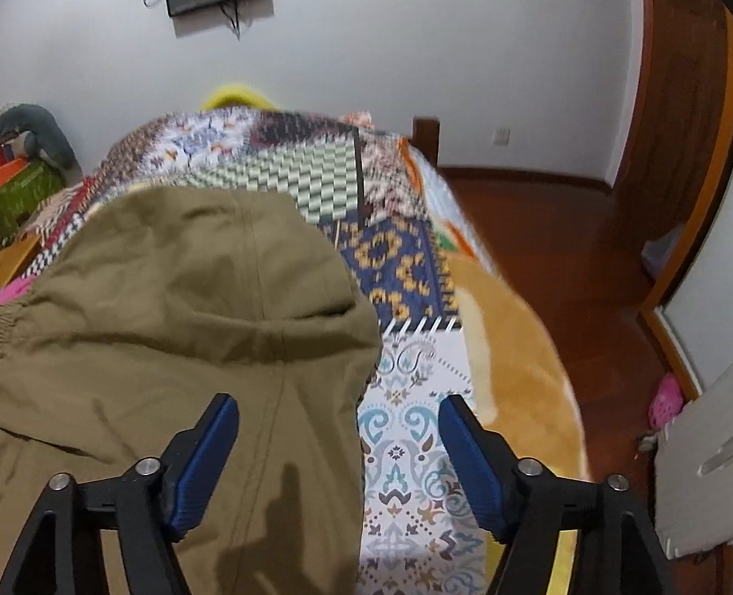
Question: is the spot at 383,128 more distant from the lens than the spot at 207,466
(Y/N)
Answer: Y.

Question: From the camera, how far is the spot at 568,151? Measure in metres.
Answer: 1.50 metres.

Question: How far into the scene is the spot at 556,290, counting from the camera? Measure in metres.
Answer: 1.09 metres.

